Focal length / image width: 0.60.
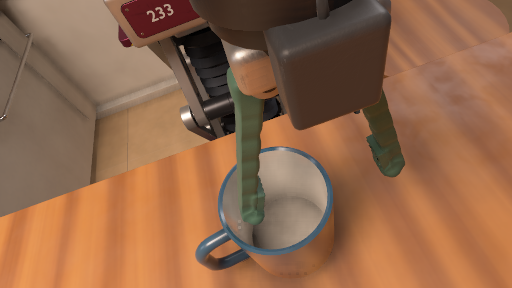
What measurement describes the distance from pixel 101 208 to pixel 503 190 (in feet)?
1.44

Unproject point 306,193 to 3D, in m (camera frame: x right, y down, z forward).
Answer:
(0.051, 0.050, 0.313)

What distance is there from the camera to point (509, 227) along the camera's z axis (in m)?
0.27

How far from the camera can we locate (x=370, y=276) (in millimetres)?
277

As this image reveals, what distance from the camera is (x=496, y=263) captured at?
26.0 centimetres

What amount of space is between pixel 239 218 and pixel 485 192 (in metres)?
0.23

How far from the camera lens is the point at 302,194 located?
0.32 metres

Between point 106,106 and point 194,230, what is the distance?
72.39 inches

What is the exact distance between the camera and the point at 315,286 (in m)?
0.28

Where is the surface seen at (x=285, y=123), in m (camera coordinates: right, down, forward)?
(0.038, -0.026, 0.395)

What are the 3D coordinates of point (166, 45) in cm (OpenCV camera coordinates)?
(-16.2, -17.8, 56.1)

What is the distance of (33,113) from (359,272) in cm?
157.4

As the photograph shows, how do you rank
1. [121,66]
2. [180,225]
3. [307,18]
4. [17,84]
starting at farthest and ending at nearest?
[121,66] > [17,84] > [180,225] > [307,18]

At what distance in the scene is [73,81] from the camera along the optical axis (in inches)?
70.08

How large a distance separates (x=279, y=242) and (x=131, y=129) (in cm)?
171.8

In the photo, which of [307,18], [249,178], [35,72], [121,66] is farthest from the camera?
[121,66]

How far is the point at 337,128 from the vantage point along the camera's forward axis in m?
0.37

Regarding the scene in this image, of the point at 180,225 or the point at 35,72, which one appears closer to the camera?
the point at 180,225

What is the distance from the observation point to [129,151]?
68.54 inches

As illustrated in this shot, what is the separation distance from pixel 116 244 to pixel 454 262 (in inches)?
13.55

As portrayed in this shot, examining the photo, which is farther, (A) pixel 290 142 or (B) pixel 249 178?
(A) pixel 290 142

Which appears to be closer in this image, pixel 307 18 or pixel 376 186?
pixel 307 18

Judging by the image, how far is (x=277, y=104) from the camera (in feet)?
2.61
